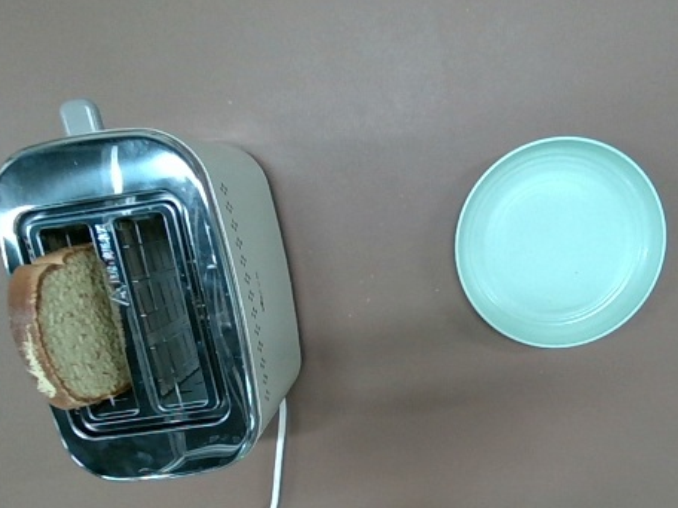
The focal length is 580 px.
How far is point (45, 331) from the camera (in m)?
0.36
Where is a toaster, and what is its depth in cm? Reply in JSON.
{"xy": [176, 214], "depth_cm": 38.3}
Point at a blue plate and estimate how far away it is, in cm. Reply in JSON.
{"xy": [562, 228], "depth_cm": 55.6}
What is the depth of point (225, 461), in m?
0.42
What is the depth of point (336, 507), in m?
0.63
